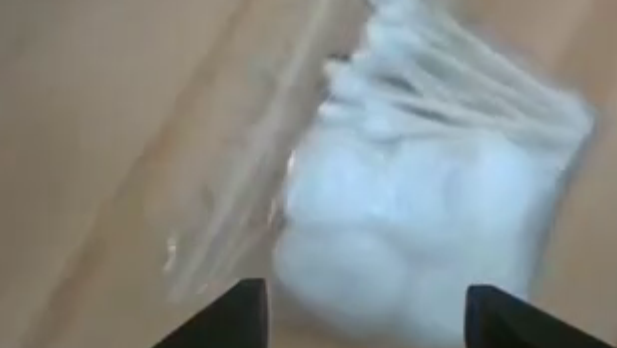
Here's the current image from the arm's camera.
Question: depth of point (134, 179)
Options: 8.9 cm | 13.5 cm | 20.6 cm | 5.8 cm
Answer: 13.5 cm

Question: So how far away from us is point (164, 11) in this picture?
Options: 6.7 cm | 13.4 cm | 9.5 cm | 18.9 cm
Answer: 13.4 cm

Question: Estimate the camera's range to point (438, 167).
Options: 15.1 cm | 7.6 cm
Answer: 15.1 cm

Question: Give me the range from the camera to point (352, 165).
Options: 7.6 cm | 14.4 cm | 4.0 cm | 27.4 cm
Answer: 14.4 cm

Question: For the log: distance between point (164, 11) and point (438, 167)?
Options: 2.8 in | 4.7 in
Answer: 2.8 in

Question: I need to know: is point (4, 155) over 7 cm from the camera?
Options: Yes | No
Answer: Yes

